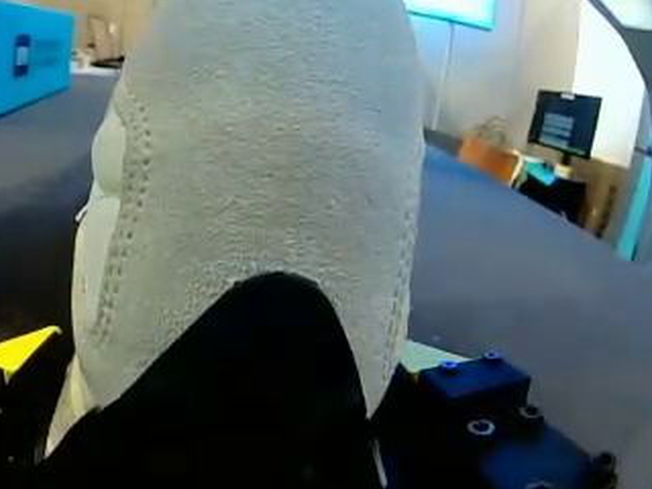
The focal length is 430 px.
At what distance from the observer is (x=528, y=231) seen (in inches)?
14.94

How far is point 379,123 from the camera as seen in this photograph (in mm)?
82

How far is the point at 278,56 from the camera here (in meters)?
0.073

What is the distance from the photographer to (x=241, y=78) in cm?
7.2

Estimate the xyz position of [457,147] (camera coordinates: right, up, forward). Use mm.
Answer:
(524, 351, 1602)

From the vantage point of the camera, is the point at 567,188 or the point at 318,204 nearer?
the point at 318,204

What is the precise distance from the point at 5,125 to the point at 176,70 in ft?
1.379

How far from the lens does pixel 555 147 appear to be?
91.45 inches

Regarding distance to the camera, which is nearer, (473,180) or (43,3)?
(473,180)

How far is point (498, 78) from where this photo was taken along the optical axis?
2274 mm

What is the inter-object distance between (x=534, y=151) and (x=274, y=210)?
296.4cm

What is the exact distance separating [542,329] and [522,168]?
1898 millimetres

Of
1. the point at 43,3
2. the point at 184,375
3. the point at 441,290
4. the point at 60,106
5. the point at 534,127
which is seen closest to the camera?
the point at 184,375

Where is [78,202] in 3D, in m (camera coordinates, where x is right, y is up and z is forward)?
(-0.151, 0.023, 0.233)

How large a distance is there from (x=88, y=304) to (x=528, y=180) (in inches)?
102.16

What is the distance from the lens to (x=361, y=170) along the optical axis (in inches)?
3.15

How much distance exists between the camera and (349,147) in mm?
79

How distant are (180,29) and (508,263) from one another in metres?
0.282

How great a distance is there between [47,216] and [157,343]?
0.616 ft

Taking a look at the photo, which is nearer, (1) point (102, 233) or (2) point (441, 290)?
(1) point (102, 233)

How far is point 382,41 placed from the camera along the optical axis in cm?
8.1

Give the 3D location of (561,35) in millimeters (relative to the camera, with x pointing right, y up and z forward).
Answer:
(1727, 1290, 2415)

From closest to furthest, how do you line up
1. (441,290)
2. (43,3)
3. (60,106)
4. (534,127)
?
(441,290)
(60,106)
(43,3)
(534,127)
